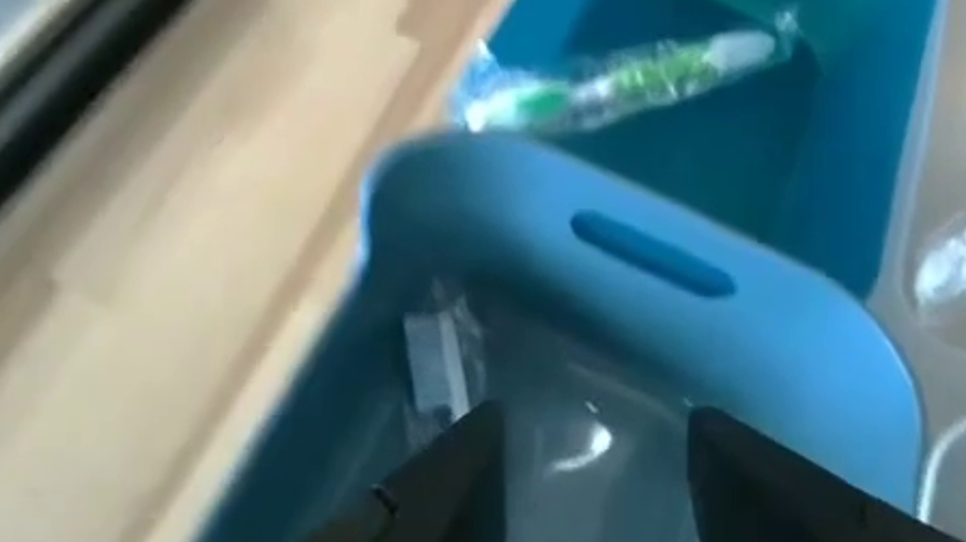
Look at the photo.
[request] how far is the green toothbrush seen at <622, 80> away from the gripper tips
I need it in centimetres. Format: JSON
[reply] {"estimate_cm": 15.2}
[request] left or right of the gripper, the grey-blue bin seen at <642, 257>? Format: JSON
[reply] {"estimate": "right"}
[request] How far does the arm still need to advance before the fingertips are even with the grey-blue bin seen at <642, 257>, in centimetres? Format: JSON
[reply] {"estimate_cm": 8.5}
